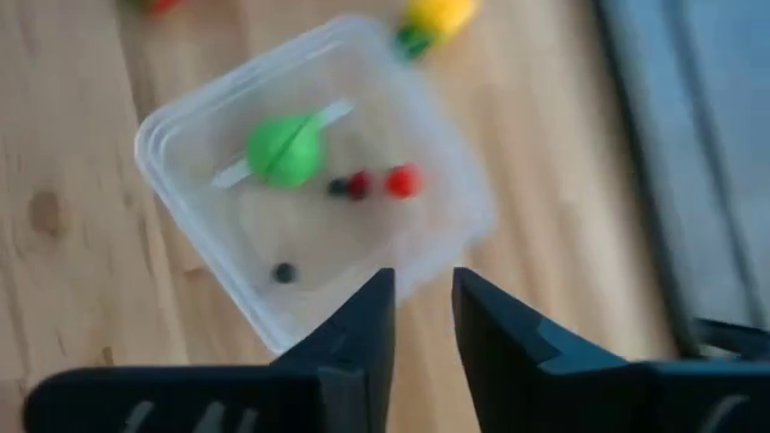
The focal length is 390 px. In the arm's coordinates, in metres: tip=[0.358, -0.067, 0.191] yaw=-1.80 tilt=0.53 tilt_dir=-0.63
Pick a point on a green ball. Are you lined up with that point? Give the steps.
Green ball: pixel (284, 149)
Going straight down, the gripper lands at: (344, 274)
Gap right in the image ≈ -0.047 m
Gap up in the image ≈ 0.083 m
Image right, in the arm's axes = (cos(yaw), sin(yaw)) = (cos(-1.80), sin(-1.80)) = (-0.227, -0.974)
Image up, in the arm's axes = (-sin(yaw), cos(yaw)) = (0.974, -0.227)
Move = gap right × image right + gap up × image up = -0.047 × (-0.227, -0.974) + 0.083 × (0.974, -0.227) = (0.092, 0.027) m
Target = tip + move = (0.358, -0.067) + (0.092, 0.027) = (0.450, -0.040) m
Distance to move = √(0.092² + 0.027²) = 0.096 m
Lined up (within 0.02 m)? 0.096 ≥ 0.02, so no
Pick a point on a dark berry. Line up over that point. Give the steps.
Dark berry: pixel (284, 271)
Going straight down, the gripper lands at: (344, 274)
Gap right in the image ≈ -0.046 m
Gap up in the image ≈ 0.003 m
Image right, in the arm's axes = (cos(yaw), sin(yaw)) = (cos(-1.80), sin(-1.80)) = (-0.227, -0.974)
Image up, in the arm's axes = (-sin(yaw), cos(yaw)) = (0.974, -0.227)
Move = gap right × image right + gap up × image up = -0.046 × (-0.227, -0.974) + 0.003 × (0.974, -0.227) = (0.013, 0.044) m
Target = tip + move = (0.358, -0.067) + (0.013, 0.044) = (0.371, -0.023) m
Distance to move = √(0.013² + 0.044²) = 0.046 m
Lined up to begin with (within 0.02 m)? 0.046 ≥ 0.02, so no
